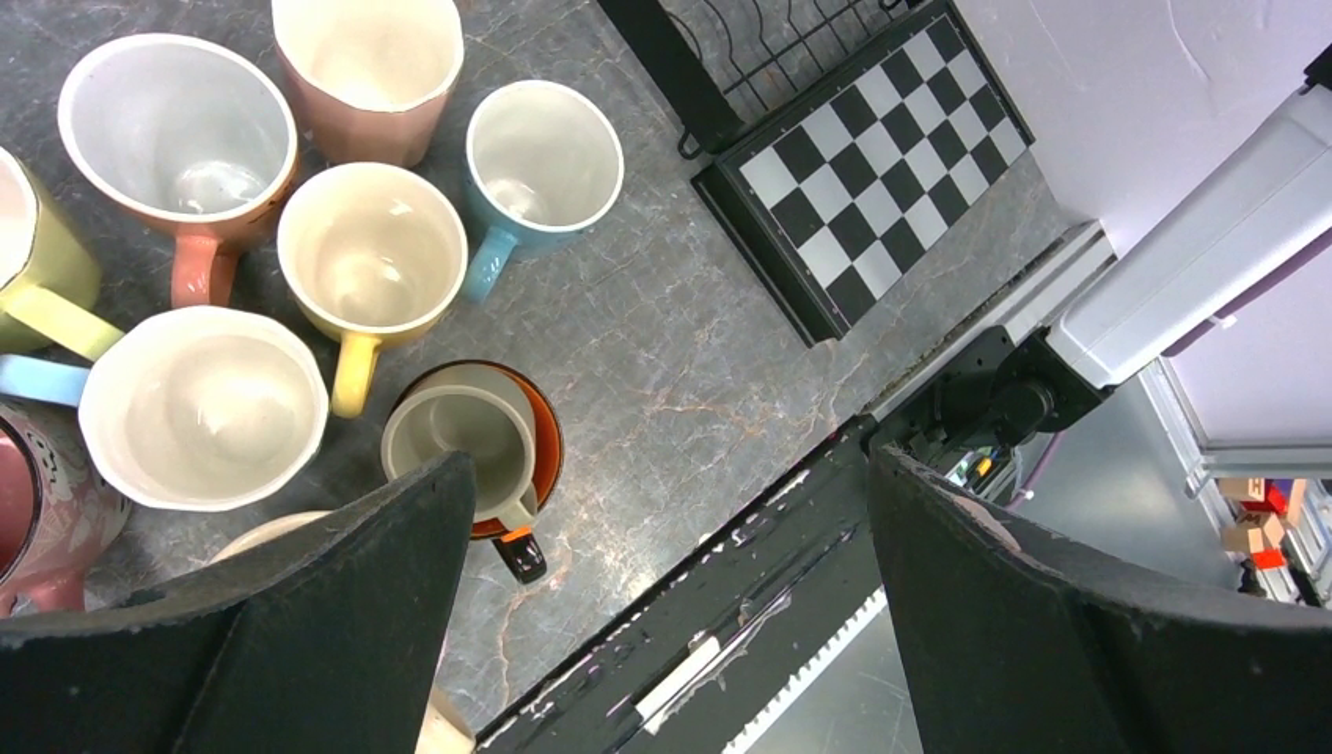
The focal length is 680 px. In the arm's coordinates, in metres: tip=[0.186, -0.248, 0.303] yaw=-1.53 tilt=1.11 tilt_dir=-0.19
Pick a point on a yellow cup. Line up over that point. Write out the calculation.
Yellow cup: at (373, 239)
Spot straight below the gripper: (510, 482)
Gap right in the picture ≈ -0.067 m
Gap up in the picture ≈ 0.136 m
Picture right, in the arm's axes = (cos(yaw), sin(yaw)) = (cos(-1.53), sin(-1.53)) = (0.041, -0.999)
Picture up, in the arm's axes = (-sin(yaw), cos(yaw)) = (0.999, 0.041)
Move = gap right × picture right + gap up × picture up = -0.067 × (0.041, -0.999) + 0.136 × (0.999, 0.041) = (0.133, 0.073) m
Goal = tip + move = (0.186, -0.248) + (0.133, 0.073) = (0.319, -0.175) m
Length of the move = √(0.133² + 0.073²) = 0.152 m
Lined up before the move (within 0.02 m)? 0.152 ≥ 0.02, so no
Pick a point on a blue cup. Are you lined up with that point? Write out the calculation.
Blue cup: at (542, 142)
Spot straight below the gripper: (510, 482)
Gap right in the picture ≈ 0.019 m
Gap up in the picture ≈ 0.195 m
Picture right, in the arm's axes = (cos(yaw), sin(yaw)) = (cos(-1.53), sin(-1.53)) = (0.041, -0.999)
Picture up, in the arm's axes = (-sin(yaw), cos(yaw)) = (0.999, 0.041)
Move = gap right × picture right + gap up × picture up = 0.019 × (0.041, -0.999) + 0.195 × (0.999, 0.041) = (0.196, -0.011) m
Goal = tip + move = (0.186, -0.248) + (0.196, -0.011) = (0.382, -0.259) m
Length of the move = √(0.196² + (-0.011)²) = 0.196 m
Lined up (within 0.02 m)? 0.196 ≥ 0.02, so no
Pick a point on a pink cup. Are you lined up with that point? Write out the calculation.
Pink cup: at (62, 509)
Spot straight below the gripper: (510, 482)
Gap right in the picture ≈ -0.165 m
Gap up in the picture ≈ -0.010 m
Picture right, in the arm's axes = (cos(yaw), sin(yaw)) = (cos(-1.53), sin(-1.53)) = (0.041, -0.999)
Picture up, in the arm's axes = (-sin(yaw), cos(yaw)) = (0.999, 0.041)
Move = gap right × picture right + gap up × picture up = -0.165 × (0.041, -0.999) + (-0.010) × (0.999, 0.041) = (-0.017, 0.164) m
Goal = tip + move = (0.186, -0.248) + (-0.017, 0.164) = (0.169, -0.084) m
Length of the move = √((-0.017)² + 0.164²) = 0.165 m
Lined up (within 0.02 m)? 0.165 ≥ 0.02, so no
